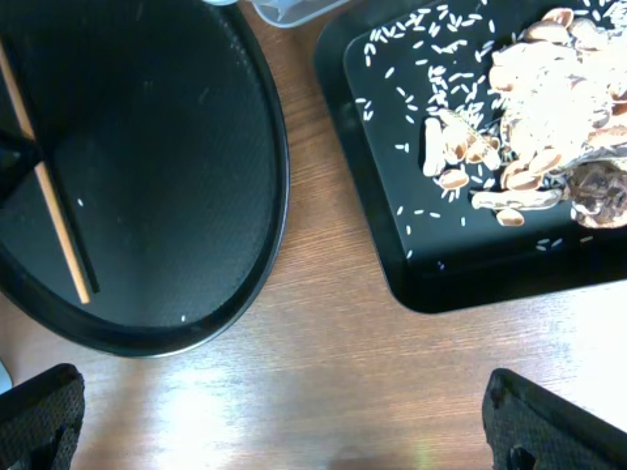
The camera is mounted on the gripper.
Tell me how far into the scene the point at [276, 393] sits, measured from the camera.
approximately 15.0 inches

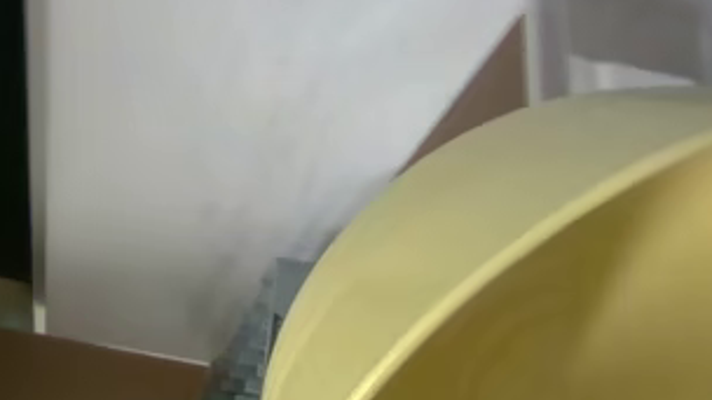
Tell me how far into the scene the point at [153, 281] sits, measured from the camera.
approximately 41.2 inches

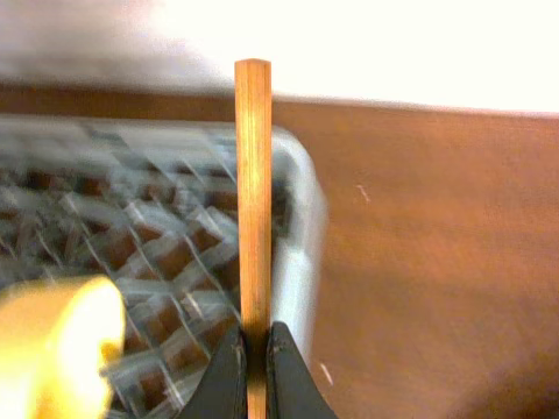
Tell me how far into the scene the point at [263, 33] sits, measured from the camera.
approximately 10.9 inches

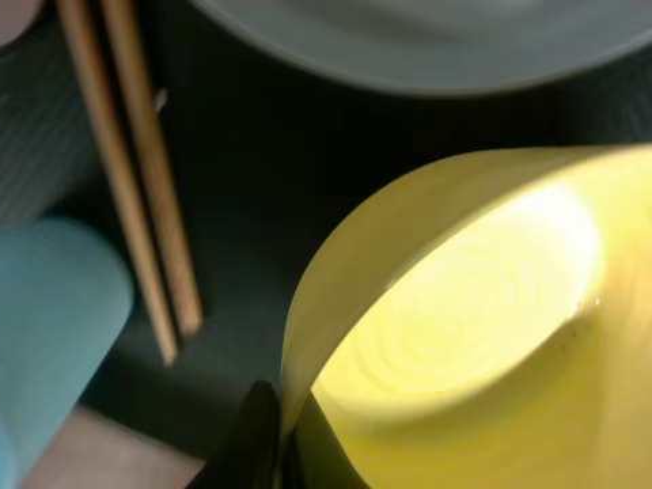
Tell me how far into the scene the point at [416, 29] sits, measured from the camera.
approximately 5.0 inches

